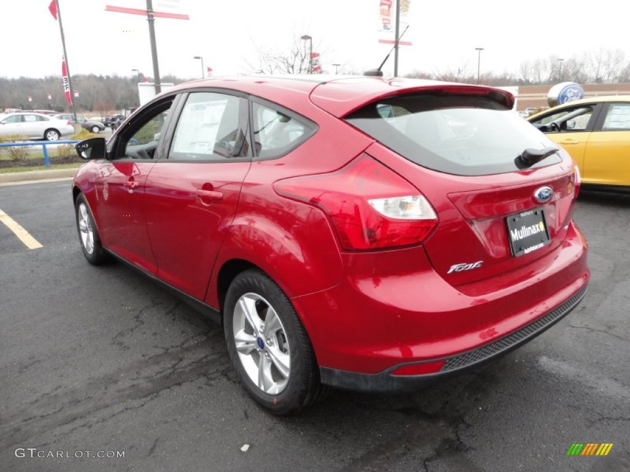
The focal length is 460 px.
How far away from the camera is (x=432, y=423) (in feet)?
7.57

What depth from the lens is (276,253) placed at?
2.05 metres

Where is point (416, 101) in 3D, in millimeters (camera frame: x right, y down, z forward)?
(489, -650, 2240)

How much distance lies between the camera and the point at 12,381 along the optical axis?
8.91ft

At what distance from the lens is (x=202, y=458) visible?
2102 mm

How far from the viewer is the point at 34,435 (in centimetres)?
227

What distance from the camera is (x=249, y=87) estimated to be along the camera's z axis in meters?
2.57

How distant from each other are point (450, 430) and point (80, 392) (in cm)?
201

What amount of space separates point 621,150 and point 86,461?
281 inches

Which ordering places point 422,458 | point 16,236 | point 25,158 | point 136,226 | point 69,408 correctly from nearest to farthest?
point 422,458 < point 69,408 < point 136,226 < point 16,236 < point 25,158

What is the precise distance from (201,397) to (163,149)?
5.37ft

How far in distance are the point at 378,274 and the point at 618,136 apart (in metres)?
6.34

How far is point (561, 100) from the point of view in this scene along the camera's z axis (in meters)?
15.2

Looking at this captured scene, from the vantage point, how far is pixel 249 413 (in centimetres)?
240

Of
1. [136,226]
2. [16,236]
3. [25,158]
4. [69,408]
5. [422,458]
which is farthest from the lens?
[25,158]

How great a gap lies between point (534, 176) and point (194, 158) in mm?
1896

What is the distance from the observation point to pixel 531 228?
2.18 m

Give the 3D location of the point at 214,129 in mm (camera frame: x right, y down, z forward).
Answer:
(-599, -636, 2760)

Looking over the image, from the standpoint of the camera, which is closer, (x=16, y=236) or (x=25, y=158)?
(x=16, y=236)

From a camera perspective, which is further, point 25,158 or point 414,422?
point 25,158

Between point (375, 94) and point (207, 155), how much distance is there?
110cm

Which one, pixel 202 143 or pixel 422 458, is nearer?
pixel 422 458

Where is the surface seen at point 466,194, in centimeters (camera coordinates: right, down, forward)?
(62, -17, 191)
